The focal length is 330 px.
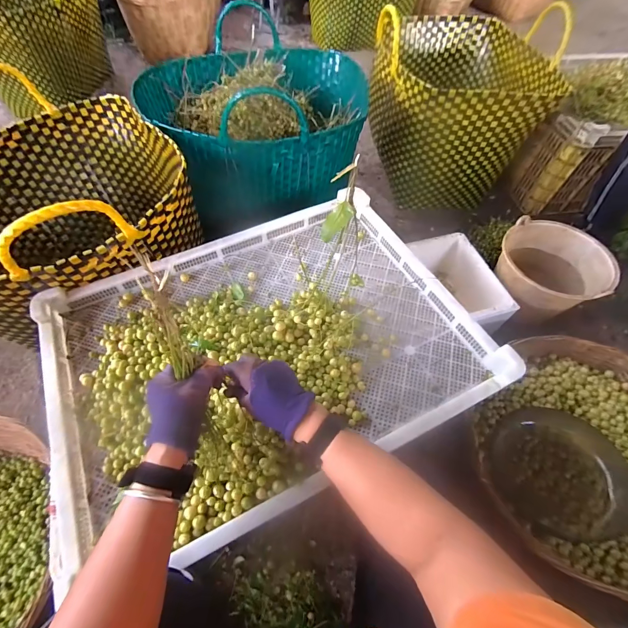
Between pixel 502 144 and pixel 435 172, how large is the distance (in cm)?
21.2

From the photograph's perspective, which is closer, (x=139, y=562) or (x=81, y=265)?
(x=139, y=562)

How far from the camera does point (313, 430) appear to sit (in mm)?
392

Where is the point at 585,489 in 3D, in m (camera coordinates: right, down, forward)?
(0.542, 0.355, 0.668)

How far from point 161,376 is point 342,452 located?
0.771 ft

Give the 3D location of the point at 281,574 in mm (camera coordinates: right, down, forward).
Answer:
(-74, 575, 684)

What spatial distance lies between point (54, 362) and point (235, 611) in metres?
0.623

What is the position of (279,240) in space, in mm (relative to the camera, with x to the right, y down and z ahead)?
(-90, -181, 828)

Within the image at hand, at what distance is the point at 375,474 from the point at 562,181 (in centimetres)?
141.0

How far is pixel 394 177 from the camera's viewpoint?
4.379 feet

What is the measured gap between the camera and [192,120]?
3.396 ft

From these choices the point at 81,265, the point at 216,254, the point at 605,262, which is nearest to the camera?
the point at 81,265

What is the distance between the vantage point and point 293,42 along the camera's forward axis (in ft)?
7.144

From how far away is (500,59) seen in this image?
1.370 metres

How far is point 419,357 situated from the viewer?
665mm

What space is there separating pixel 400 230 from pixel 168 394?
3.886 feet

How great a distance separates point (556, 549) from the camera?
0.612 m

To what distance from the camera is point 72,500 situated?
1.545 feet

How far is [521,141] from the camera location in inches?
45.40

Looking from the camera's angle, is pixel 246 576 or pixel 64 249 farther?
pixel 64 249

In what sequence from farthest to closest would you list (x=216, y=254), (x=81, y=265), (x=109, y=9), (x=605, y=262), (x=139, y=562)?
(x=109, y=9)
(x=605, y=262)
(x=216, y=254)
(x=81, y=265)
(x=139, y=562)

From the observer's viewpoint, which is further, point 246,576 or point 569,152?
point 569,152

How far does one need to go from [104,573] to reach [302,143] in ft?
3.038
